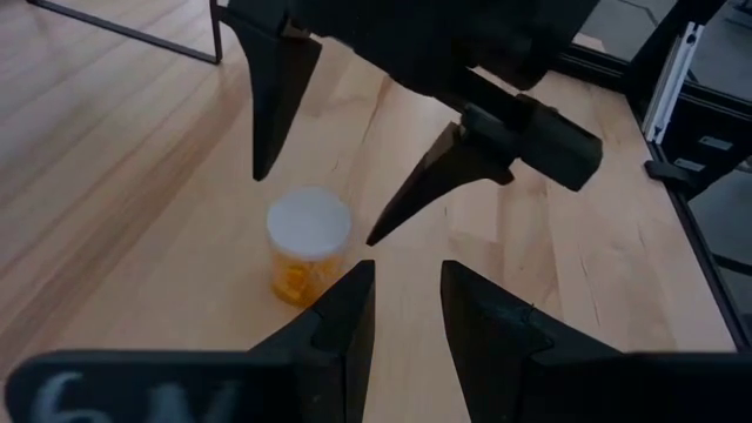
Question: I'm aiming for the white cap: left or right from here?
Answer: left

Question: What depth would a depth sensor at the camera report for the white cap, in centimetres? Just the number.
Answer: 20.1

